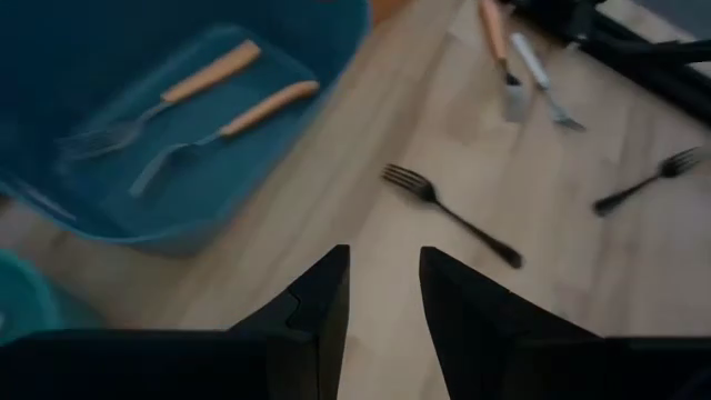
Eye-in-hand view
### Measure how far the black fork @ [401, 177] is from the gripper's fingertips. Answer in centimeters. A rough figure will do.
27

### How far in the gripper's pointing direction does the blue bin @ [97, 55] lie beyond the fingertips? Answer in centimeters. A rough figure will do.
22

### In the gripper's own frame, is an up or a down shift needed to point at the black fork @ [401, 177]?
down

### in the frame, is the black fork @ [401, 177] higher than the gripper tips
yes

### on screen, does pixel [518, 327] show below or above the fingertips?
below

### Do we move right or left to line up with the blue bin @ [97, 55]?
left

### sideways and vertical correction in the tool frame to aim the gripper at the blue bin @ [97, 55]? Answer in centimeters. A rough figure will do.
left by 22, up by 7

